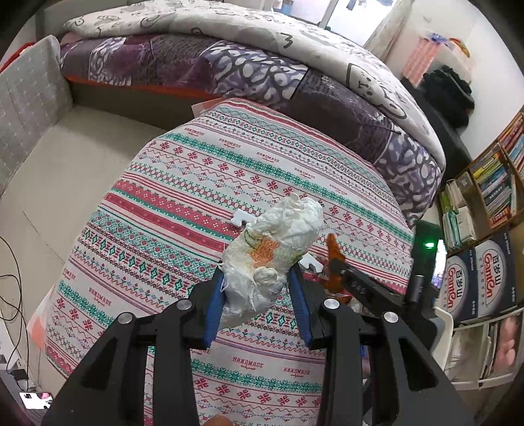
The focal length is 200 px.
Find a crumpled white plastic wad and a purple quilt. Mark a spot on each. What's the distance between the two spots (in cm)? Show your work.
Crumpled white plastic wad: at (273, 252), depth ≈ 10.6 cm
Purple quilt: at (249, 75), depth ≈ 40.6 cm
Offset in the image plane ≈ 36.5 cm
Depth offset = 40.6 − 10.6 = 30.0 cm
Distance = √(offset in the image plane² + depth offset²) = √(36.5² + 30.0²) = 47.2 cm
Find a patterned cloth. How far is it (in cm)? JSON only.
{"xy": [183, 183], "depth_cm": 29.7}
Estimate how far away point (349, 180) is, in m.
0.388
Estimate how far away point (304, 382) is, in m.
0.209
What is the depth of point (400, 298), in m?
0.133
